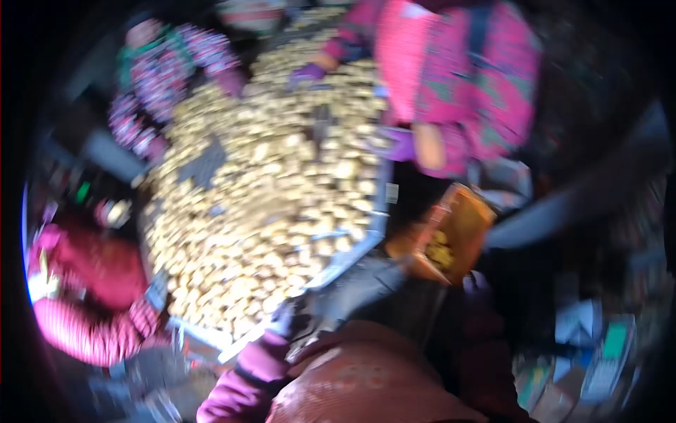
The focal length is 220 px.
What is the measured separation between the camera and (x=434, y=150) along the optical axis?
41.4 centimetres

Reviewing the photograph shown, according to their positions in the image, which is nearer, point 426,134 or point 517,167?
point 426,134

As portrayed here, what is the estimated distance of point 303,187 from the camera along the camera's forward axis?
1.745ft

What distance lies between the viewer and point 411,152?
0.44m

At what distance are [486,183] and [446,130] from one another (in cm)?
58.7

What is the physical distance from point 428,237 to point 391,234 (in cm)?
51.2

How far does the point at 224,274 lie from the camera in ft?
1.69

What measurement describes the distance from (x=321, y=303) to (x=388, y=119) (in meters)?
1.01

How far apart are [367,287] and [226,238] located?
86.3 centimetres

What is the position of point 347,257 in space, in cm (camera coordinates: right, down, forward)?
(-1.1, 7.6, 47.0)

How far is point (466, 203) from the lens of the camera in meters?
0.70

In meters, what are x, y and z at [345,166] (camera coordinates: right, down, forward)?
(-0.017, -0.142, 0.531)

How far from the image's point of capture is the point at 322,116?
24.17 inches

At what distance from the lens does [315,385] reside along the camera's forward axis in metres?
0.21

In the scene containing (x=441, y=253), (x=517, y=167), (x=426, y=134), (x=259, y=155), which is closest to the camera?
(x=426, y=134)

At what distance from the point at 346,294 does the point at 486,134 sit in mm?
1048

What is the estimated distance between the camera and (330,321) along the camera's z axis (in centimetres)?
115.5

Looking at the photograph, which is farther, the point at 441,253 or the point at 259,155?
the point at 441,253

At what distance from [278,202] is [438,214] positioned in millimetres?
484

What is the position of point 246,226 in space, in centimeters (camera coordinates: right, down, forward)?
(-27.9, 0.9, 52.6)

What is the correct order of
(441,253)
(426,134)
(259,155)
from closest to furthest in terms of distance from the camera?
(426,134) → (259,155) → (441,253)

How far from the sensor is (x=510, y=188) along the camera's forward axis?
0.77m
